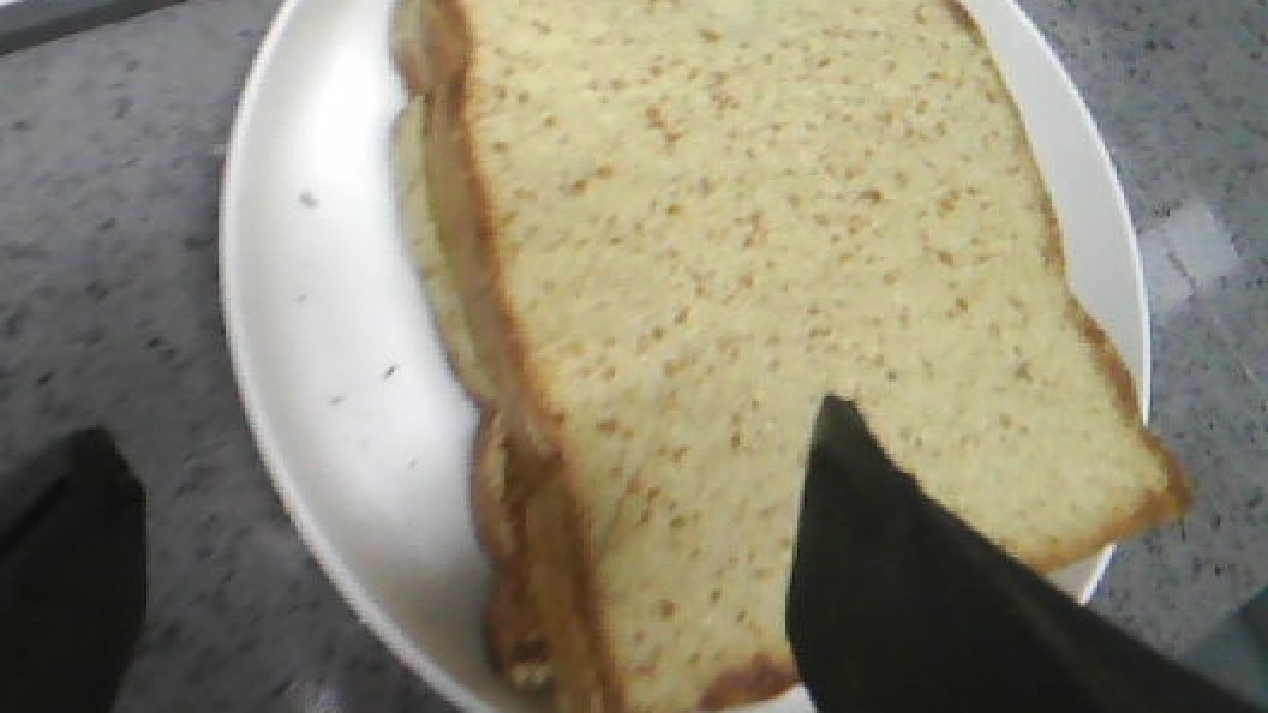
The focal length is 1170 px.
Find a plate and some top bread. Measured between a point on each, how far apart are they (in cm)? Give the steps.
Plate: at (359, 409), depth ≈ 20.5 cm
Top bread: at (721, 159), depth ≈ 20.0 cm
Difference across the image ≈ 7.6 cm
Depth difference = 20.5 − 20.0 = 0.5 cm
Straight-line distance = √(difference across the image² + depth difference²) = √(7.6² + 0.5²) = 7.6 cm
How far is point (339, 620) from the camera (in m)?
0.198
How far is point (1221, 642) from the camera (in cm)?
24.5
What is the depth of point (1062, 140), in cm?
25.0
